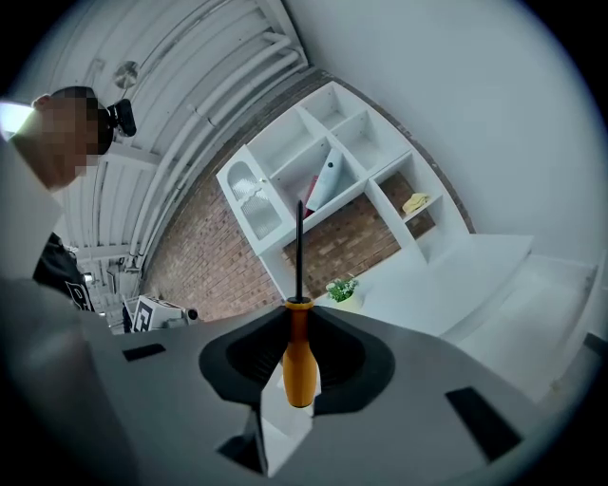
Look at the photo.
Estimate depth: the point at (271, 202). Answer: 74.4 centimetres.
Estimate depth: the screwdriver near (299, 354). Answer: 9.8 centimetres.
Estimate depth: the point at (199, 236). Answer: 140.7 centimetres.
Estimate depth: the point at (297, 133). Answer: 91.4 centimetres.
